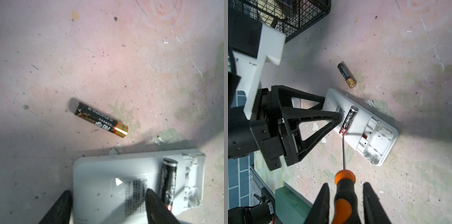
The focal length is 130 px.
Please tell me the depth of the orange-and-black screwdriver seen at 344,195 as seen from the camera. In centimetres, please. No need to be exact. 8 centimetres
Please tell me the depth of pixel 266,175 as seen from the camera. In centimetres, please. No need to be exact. 48 centimetres
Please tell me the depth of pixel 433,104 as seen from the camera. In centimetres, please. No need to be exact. 13 centimetres
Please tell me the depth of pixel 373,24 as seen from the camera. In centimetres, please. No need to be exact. 17 centimetres
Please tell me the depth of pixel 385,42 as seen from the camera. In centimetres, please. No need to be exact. 16 centimetres
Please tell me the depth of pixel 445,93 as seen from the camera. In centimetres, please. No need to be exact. 12 centimetres
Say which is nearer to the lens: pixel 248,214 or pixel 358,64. Pixel 358,64
